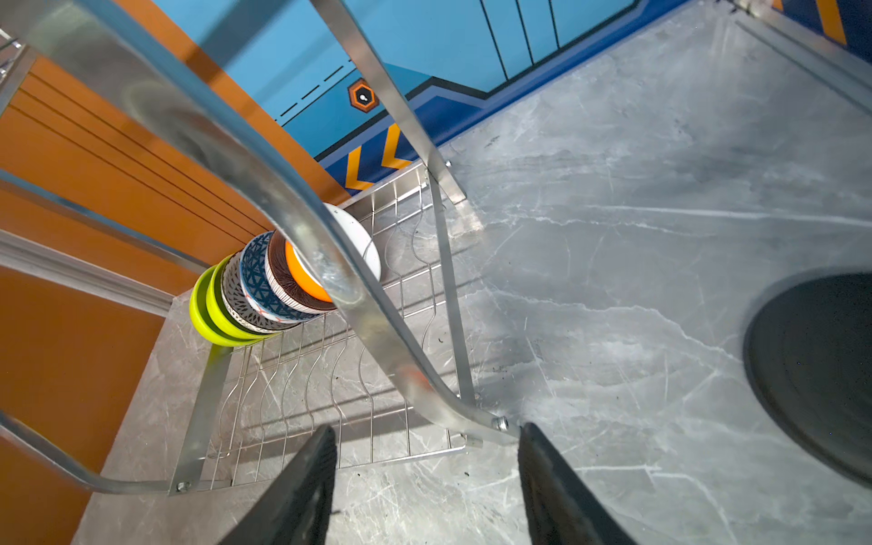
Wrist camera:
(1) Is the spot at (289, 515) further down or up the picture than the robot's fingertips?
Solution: down
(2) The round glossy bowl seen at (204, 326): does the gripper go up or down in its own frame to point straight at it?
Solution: down
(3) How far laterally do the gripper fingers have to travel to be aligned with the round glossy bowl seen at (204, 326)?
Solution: 27.4 centimetres to the left
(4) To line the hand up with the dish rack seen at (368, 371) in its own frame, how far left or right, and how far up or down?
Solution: 7.1 centimetres to the left; 17.7 centimetres down
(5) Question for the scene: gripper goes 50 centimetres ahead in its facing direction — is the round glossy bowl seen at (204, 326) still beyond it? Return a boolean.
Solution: false
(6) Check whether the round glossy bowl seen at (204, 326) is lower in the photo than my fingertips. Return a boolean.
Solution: false
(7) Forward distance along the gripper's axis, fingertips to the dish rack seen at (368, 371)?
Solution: 20.8 centimetres
